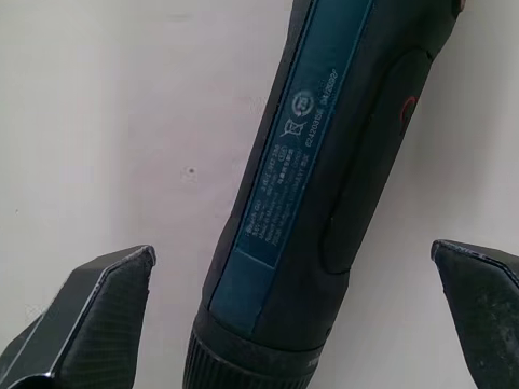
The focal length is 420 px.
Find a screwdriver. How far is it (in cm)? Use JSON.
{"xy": [366, 40], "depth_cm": 9.5}
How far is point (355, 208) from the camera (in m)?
0.109
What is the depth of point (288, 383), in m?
0.117
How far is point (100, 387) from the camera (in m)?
0.070
